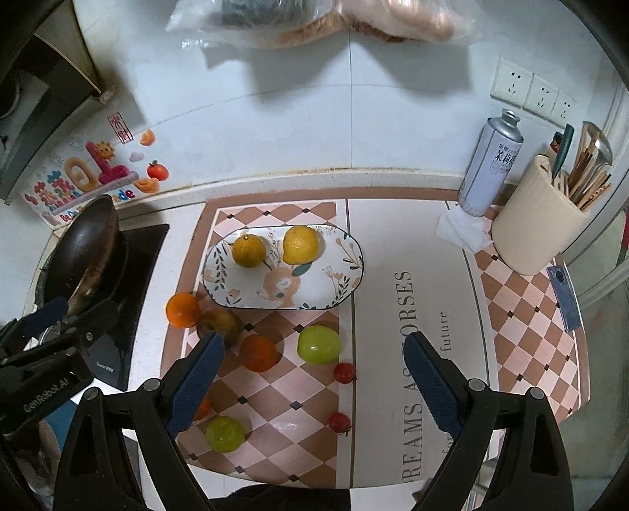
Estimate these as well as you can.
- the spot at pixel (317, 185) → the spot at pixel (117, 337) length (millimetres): 559
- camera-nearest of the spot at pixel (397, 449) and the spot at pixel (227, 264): spot at pixel (397, 449)
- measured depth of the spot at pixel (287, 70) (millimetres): 292
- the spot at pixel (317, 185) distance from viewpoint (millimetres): 511
